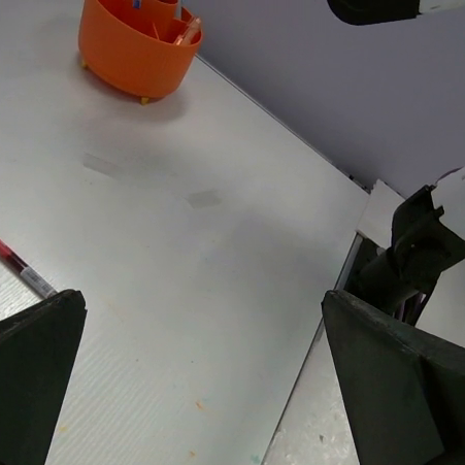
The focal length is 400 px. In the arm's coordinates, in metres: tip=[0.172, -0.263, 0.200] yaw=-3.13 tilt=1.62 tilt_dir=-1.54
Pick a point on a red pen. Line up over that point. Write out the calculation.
Red pen: pixel (3, 252)
Spot straight below the gripper: (92, 444)
Error right in the image: about -0.101 m
Error up in the image: about 0.131 m
Image right, in the arm's axes = (cos(yaw), sin(yaw)) = (cos(-3.13), sin(-3.13)) = (-1.000, -0.012)
Image up, in the arm's axes = (-sin(yaw), cos(yaw)) = (0.012, -1.000)
Move = error right * image right + error up * image up = -0.101 * (-1.000, -0.012) + 0.131 * (0.012, -1.000) = (0.103, -0.130) m
New position = tip + move = (0.172, -0.263) + (0.103, -0.130) = (0.275, -0.393) m
Distance to move = sqrt(0.103^2 + (-0.130)^2) = 0.166 m
Lined up already (within 0.02 m)? 0.166 >= 0.02, so no
